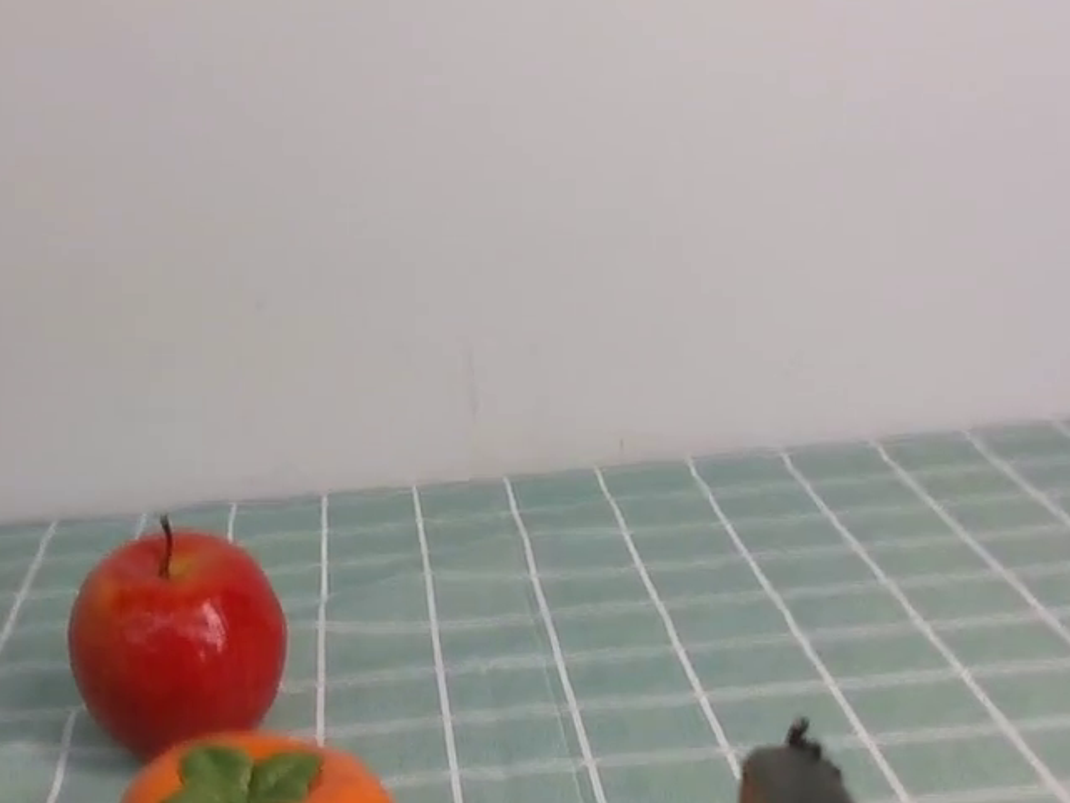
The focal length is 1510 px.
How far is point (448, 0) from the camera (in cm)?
63.9
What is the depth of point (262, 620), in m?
0.517
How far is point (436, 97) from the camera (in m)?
0.656
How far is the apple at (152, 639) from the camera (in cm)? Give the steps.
True size: about 7.3 cm
Endpoints: (71, 663), (279, 602)
Size in pixels = sqrt((279 - 71)^2 + (663 - 602)^2) = 217 px
Depth = focal length * true size / size in pixels = 1510 * 7.3 / 217 = 50.8 cm
